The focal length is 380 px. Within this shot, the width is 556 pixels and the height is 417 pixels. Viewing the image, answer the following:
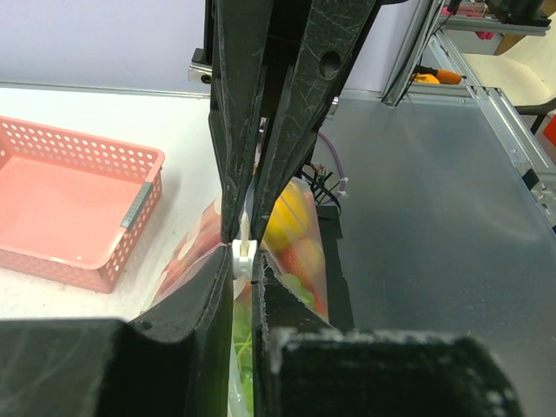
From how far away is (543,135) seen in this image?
7.141ft

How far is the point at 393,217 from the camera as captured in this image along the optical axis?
62.8 cm

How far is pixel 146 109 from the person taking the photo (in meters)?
0.726

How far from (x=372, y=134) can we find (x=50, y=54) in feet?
2.213

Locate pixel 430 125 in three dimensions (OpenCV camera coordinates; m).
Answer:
(0.316, -0.173, 0.800)

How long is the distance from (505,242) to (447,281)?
0.465 ft

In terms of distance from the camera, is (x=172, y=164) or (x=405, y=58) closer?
(x=172, y=164)

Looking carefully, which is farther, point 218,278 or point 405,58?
point 405,58

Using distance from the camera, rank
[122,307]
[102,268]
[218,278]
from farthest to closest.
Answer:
[122,307] → [102,268] → [218,278]

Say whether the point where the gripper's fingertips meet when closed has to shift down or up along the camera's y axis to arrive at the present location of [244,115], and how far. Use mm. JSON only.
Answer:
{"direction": "up", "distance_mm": 55}

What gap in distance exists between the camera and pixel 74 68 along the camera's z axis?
77.1 centimetres

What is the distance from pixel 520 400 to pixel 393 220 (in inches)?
11.33

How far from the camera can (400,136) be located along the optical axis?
0.766m

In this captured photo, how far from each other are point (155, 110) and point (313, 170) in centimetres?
33.2

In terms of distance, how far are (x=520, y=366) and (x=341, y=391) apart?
59.2cm

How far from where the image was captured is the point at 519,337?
523 mm

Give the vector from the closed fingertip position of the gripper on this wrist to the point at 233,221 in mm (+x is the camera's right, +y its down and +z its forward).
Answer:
(-5, -13, 7)

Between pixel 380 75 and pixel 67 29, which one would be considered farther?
pixel 380 75

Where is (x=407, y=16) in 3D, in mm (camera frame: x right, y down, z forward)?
(246, -367, 733)

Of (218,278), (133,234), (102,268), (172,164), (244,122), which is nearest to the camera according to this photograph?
(218,278)

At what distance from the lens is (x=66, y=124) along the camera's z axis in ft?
2.212

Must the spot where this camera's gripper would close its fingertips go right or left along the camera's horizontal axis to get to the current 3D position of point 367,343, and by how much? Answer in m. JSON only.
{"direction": "right", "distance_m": 0.021}

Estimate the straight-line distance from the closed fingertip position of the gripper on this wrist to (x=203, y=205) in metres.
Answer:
0.460

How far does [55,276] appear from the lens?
0.466 m

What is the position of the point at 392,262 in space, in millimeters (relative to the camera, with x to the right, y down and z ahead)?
(170, 81, 571)

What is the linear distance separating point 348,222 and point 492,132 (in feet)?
1.421

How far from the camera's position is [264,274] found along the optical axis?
0.112 metres
